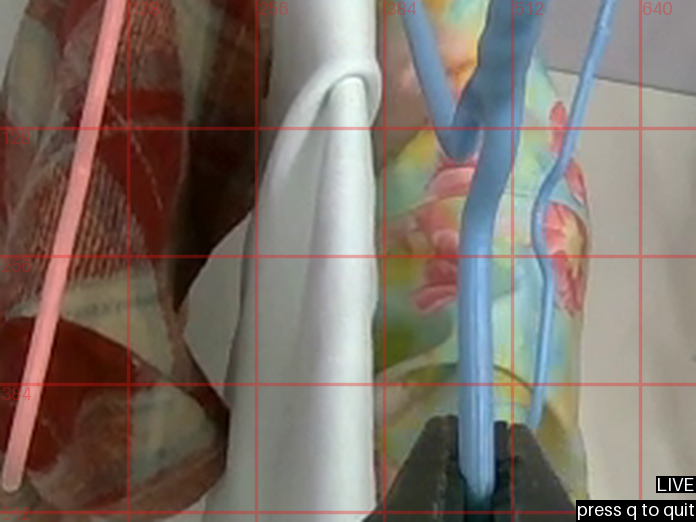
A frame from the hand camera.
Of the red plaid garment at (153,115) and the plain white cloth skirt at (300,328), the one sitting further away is the red plaid garment.
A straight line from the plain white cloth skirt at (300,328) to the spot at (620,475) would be 47.5 centimetres long.
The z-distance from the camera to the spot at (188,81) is 34.1 centimetres.
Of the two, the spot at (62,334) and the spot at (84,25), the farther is the spot at (84,25).
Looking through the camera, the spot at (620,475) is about 66.8 centimetres away.
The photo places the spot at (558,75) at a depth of 84.8 centimetres.
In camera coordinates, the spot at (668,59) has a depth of 84.0 centimetres.
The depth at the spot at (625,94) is 85.8 centimetres.
